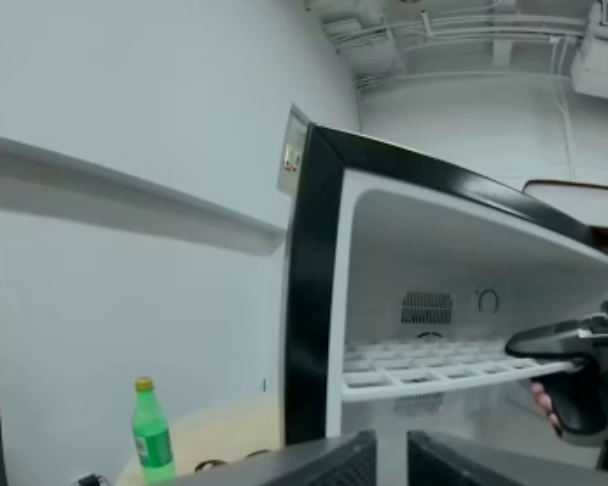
Q1. Tell me the distance from the viewpoint to the surface at column 579, row 437.
A1. Approx. 92 millimeters.

Q2. camera to the surface at column 511, row 256 longer than camera to the surface at column 327, row 67? (yes/no)
A2. No.

Q3. the depth at the surface at column 268, row 432?
A3. Approx. 605 millimeters.

